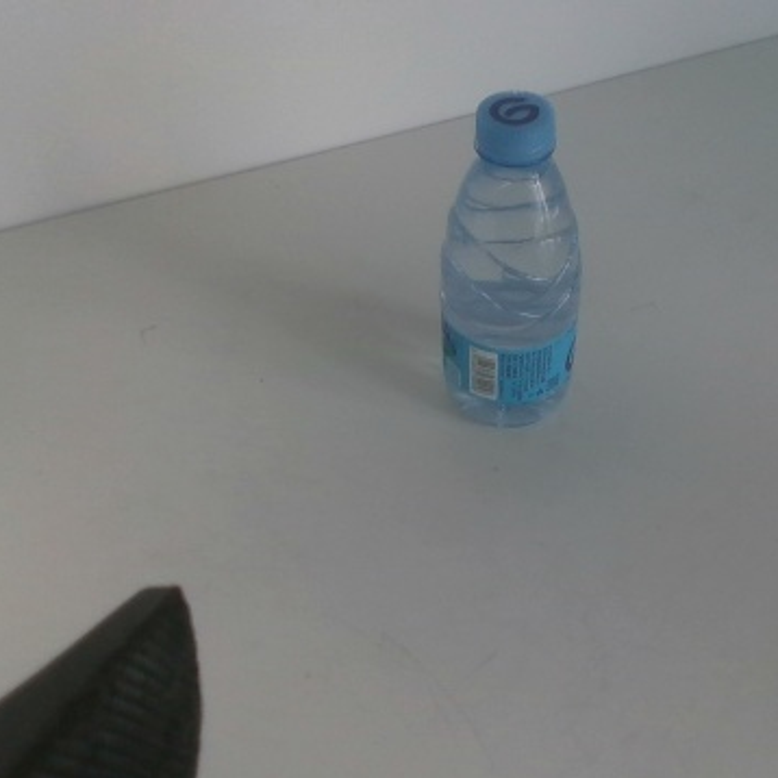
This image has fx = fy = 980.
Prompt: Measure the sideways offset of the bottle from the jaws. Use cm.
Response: 1.3 right

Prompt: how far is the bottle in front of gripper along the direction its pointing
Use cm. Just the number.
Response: 30.1

